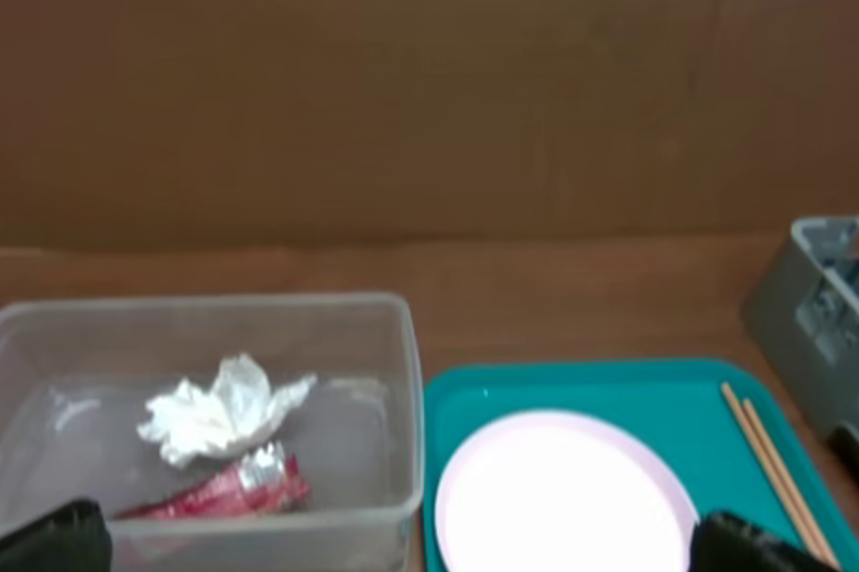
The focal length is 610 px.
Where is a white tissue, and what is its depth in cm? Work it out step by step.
Pixel: (216, 421)
Opposite edges: (215, 380), (246, 446)
Span in the image = √((246 - 215)² + (446 - 380)²) = 73 px
Actual span ≈ 5.5 cm
Depth = focal length · actual span / span in the image = 610 · 5.5 / 73 = 46.0 cm
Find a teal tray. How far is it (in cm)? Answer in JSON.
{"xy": [657, 398], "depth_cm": 53.3}
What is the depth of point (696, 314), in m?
0.61
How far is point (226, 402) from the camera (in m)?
0.46
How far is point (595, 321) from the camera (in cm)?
60.4
